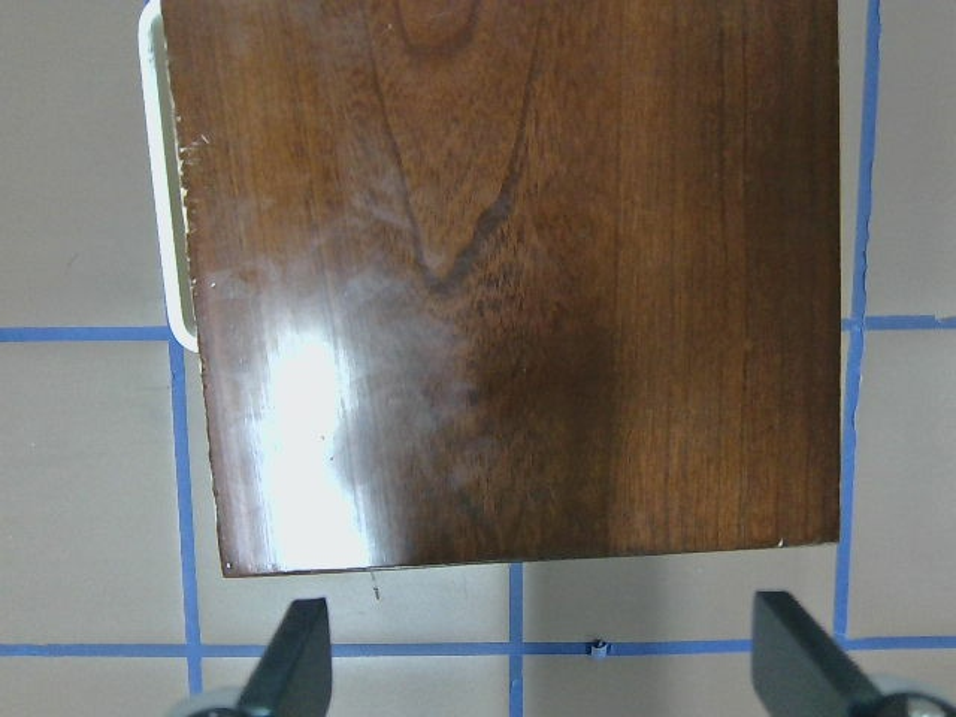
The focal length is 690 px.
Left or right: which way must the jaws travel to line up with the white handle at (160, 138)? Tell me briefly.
To reach the white handle at (160, 138), the hand has to go left.
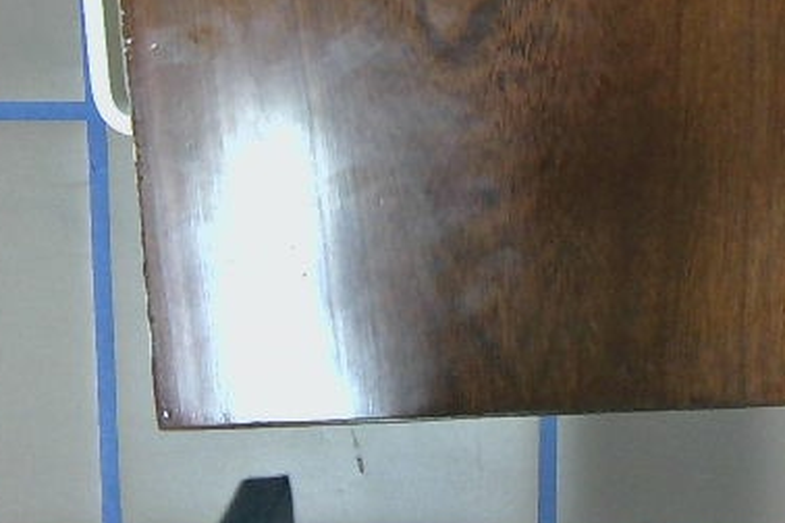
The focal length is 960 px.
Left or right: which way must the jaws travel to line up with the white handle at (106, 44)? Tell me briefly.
To reach the white handle at (106, 44), the hand has to go left.
